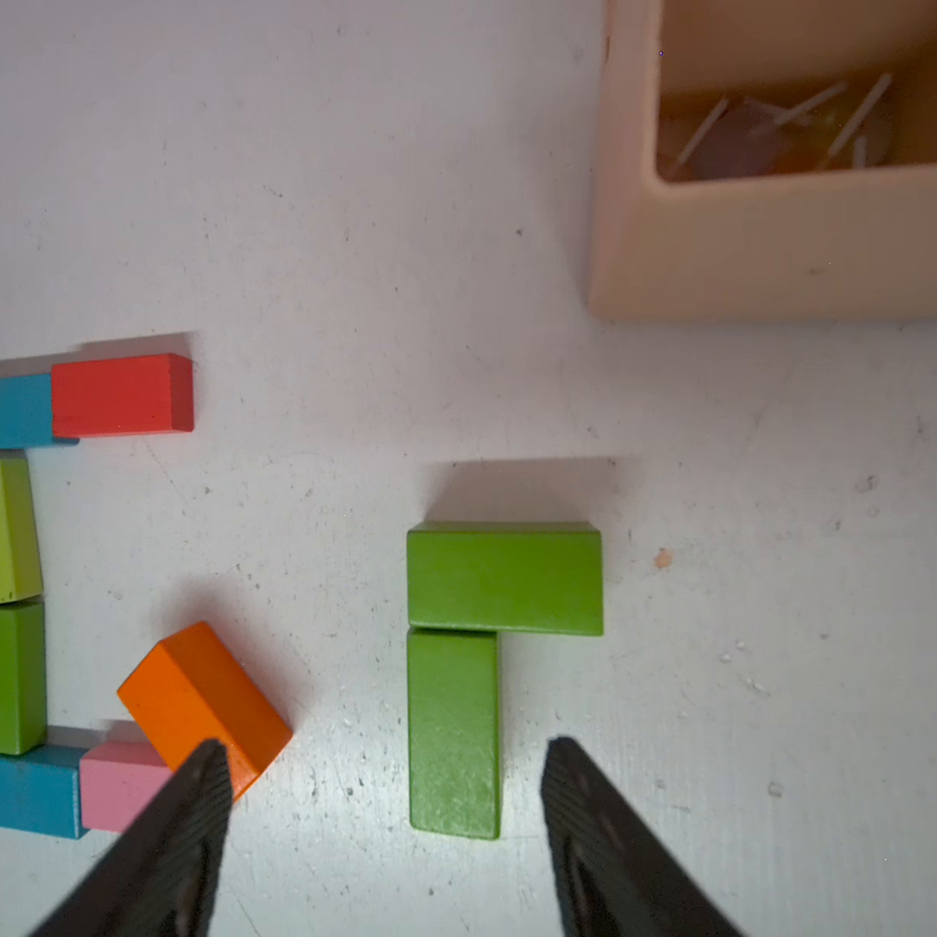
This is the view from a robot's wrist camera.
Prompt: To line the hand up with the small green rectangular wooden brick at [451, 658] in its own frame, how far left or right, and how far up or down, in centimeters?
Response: 1.8 cm right, 4.0 cm down

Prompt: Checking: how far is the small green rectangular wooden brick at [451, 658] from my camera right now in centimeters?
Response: about 17.0 cm

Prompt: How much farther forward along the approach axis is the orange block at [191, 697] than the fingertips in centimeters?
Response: about 7.5 cm

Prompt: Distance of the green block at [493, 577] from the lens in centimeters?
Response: about 16.6 cm

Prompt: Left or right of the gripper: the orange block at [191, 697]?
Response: left

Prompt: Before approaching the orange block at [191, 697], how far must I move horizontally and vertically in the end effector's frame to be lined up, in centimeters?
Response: 7.5 cm left, 7.0 cm down

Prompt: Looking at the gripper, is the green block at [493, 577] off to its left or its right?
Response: right

